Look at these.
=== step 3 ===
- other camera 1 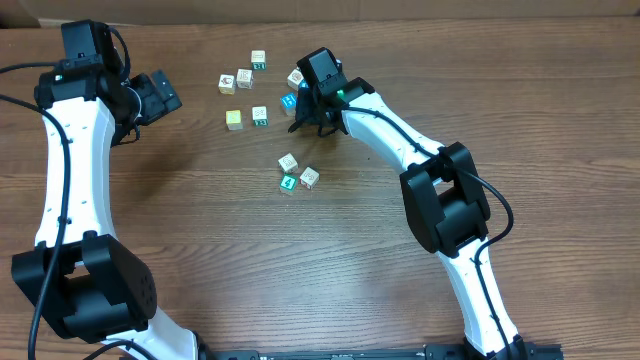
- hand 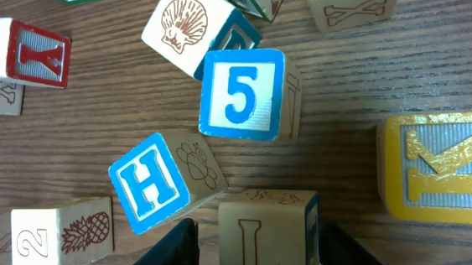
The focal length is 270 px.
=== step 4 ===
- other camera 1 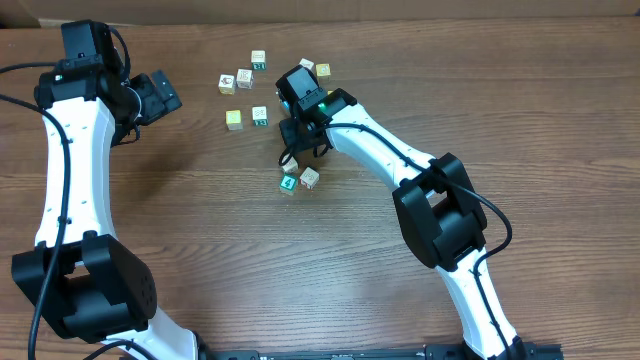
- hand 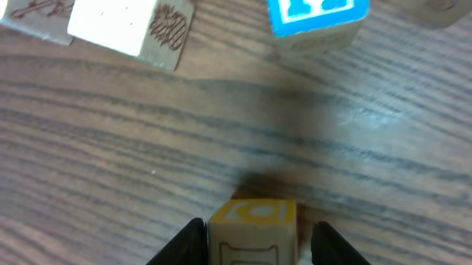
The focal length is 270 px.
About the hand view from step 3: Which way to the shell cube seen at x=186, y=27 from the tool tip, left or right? left
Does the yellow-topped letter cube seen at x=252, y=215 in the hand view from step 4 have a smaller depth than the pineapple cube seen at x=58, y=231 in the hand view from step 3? Yes.
